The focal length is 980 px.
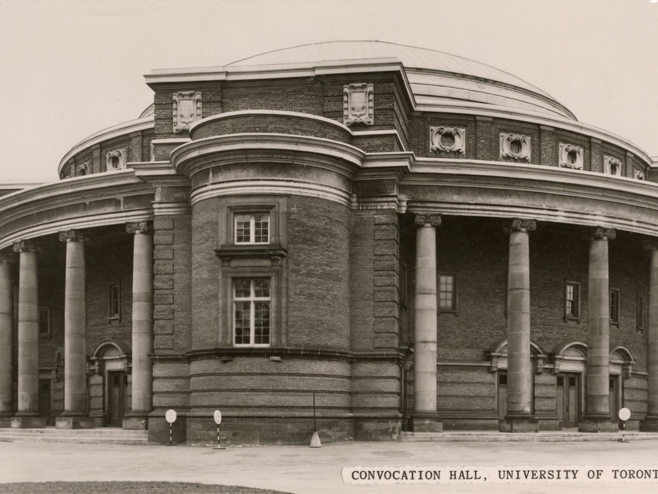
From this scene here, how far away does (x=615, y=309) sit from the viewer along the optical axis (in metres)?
46.4

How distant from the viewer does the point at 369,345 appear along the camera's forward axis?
36195 millimetres

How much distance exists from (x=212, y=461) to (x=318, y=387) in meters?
8.02

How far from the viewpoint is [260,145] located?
34059mm

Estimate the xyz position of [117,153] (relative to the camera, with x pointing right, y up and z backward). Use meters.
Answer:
(-10.02, 4.43, -46.73)

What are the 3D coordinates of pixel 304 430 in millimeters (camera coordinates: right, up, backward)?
(-850, -6253, -33526)

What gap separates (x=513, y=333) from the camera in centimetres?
3854

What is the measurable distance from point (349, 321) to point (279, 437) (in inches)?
210

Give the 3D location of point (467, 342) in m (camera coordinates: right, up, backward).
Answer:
(6.08, -4.17, -42.85)

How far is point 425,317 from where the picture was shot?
1493 inches

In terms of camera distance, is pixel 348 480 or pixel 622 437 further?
pixel 622 437

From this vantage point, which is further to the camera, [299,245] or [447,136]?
[447,136]

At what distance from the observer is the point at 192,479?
21.9 m

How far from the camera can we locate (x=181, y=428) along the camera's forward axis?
3650cm

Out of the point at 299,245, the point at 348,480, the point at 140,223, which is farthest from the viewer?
the point at 140,223

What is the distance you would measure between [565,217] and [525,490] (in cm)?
2207

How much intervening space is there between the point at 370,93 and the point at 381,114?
2.98ft

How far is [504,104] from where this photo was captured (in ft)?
164

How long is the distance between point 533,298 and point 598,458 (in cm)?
1673

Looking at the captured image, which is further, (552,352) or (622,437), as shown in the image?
(552,352)

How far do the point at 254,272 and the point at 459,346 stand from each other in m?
12.5

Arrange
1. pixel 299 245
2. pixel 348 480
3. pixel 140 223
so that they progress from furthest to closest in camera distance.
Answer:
pixel 140 223, pixel 299 245, pixel 348 480

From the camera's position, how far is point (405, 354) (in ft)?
133
